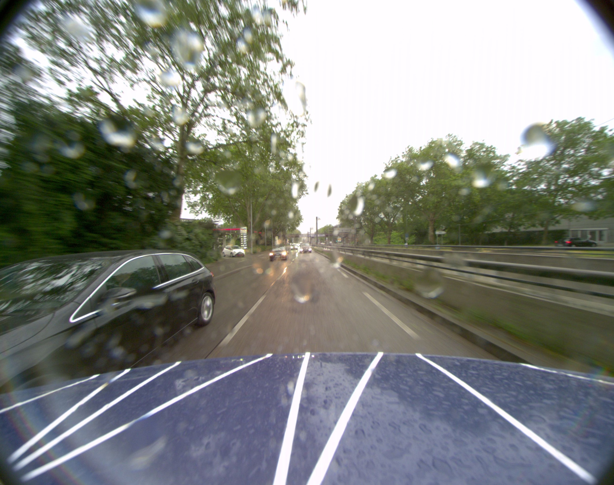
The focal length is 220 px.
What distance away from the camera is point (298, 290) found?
25.3 feet

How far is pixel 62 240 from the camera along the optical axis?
28.3ft

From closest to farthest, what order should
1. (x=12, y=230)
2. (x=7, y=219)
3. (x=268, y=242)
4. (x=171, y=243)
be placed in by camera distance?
(x=12, y=230)
(x=7, y=219)
(x=171, y=243)
(x=268, y=242)

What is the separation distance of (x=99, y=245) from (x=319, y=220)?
36.6 metres

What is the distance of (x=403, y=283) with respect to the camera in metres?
6.17

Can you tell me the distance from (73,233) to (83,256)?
152 cm

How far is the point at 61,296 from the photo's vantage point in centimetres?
313

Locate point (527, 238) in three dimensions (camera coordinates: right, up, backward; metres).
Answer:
(41.26, 1.26, -40.55)

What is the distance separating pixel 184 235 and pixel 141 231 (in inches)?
113

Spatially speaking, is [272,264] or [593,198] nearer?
[272,264]

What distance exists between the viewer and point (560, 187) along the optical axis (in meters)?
30.5

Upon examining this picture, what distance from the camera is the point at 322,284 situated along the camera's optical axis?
8.83 m

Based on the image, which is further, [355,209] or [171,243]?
[355,209]

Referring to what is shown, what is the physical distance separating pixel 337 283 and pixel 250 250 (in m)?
28.3

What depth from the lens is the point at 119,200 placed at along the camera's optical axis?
11063 millimetres

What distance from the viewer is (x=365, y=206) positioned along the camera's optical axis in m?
57.5

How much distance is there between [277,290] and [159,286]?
477cm

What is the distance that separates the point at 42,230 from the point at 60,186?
164 cm

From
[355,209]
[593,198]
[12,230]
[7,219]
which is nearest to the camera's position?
[12,230]

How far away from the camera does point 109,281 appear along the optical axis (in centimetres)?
283

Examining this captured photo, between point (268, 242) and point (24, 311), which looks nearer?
point (24, 311)

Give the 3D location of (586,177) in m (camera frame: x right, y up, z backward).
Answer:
(39.26, 9.56, -30.44)

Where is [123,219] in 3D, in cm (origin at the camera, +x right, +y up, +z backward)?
(-870, 118, -1016)
